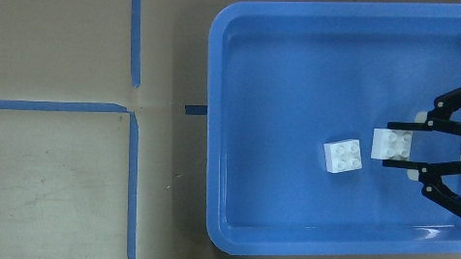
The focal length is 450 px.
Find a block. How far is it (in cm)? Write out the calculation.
Location: (342, 155)
Edges: (325, 158), (359, 153)
Size in pixels = sqrt((359 - 325)^2 + (158 - 153)^2) = 34 px
Real size ≈ 3.7 cm
Distance from the camera = focal length * real size / size in pixels = 450 * 3.7 / 34 = 49.0 cm
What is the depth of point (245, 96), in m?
0.497
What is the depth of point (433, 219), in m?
0.523
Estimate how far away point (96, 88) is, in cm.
49.5
